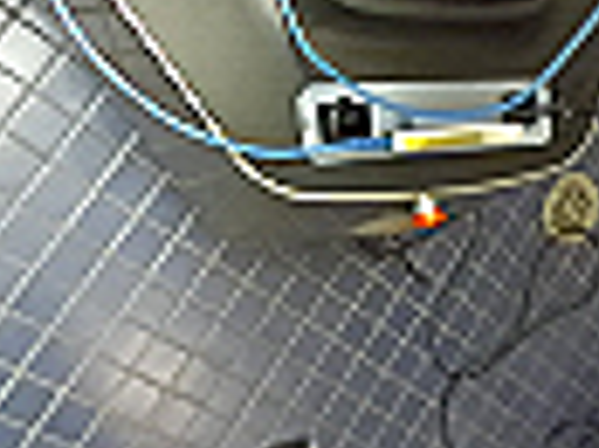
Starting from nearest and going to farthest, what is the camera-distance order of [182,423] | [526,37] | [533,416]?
[526,37], [182,423], [533,416]

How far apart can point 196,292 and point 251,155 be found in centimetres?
38.3

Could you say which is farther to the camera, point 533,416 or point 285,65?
point 533,416

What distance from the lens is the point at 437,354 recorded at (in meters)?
0.906

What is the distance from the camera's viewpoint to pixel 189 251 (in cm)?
74.8

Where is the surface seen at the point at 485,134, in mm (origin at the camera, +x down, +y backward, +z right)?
(-66, -439, 136)

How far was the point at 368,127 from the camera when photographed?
435 millimetres

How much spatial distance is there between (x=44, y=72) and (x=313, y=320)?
1.383 ft

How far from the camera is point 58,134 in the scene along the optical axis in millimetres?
680

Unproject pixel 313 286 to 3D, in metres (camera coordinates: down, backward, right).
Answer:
(0.081, -0.811, 0.020)

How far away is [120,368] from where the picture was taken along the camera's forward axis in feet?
2.430

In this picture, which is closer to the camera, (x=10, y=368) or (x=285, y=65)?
(x=285, y=65)

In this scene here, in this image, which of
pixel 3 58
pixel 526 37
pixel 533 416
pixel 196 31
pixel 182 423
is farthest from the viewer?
pixel 533 416

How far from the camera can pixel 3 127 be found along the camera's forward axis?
2.170 ft

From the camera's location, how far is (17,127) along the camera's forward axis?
0.666m

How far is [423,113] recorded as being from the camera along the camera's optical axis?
43.1 cm

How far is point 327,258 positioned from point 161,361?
23.6 centimetres

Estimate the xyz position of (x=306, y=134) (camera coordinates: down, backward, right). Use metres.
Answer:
(-0.061, -0.423, 0.006)

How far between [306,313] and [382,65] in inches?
17.43

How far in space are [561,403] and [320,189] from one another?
0.808 metres

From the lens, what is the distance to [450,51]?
1.494 ft

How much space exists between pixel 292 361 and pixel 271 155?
476 mm
